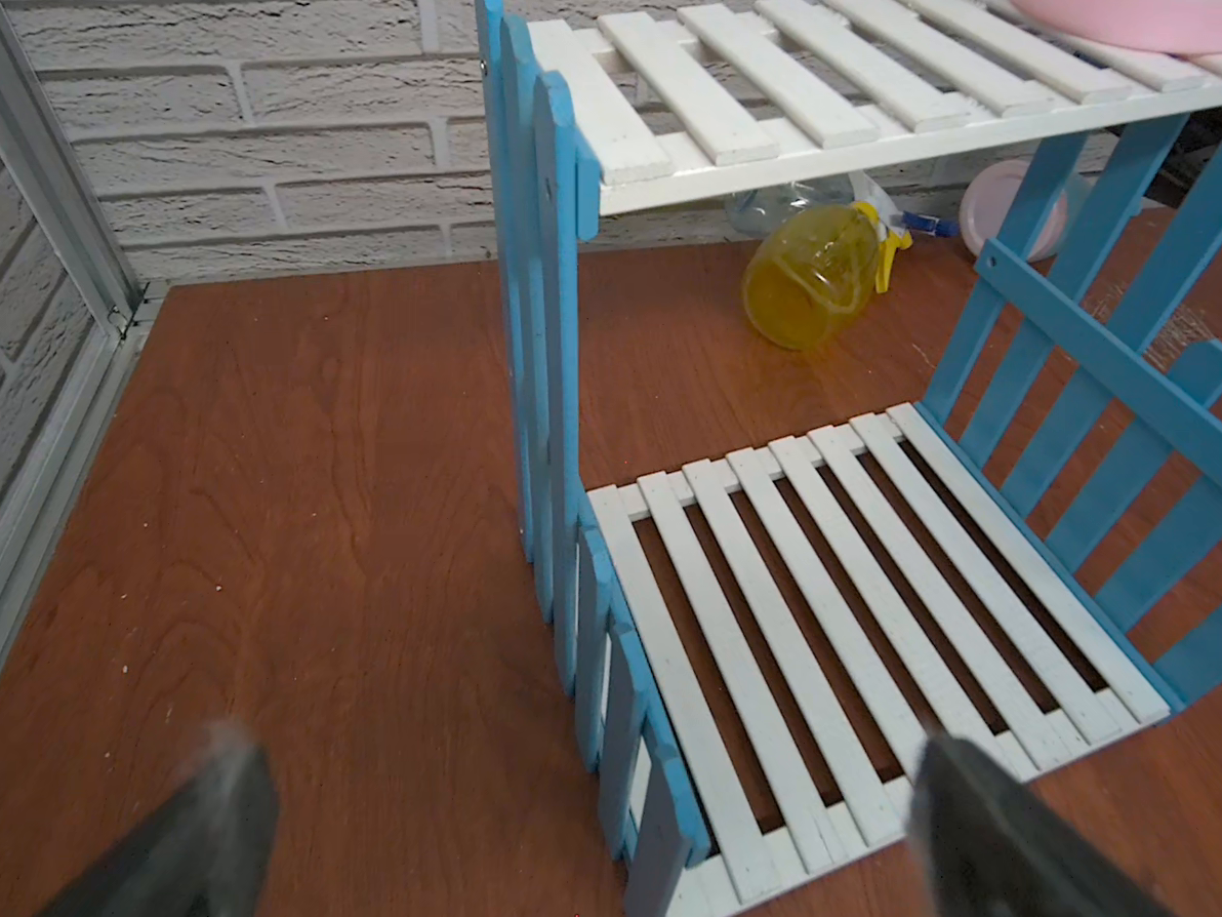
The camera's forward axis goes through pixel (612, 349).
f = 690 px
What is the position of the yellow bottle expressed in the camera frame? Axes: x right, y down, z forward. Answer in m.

0.164, -0.076, 0.522

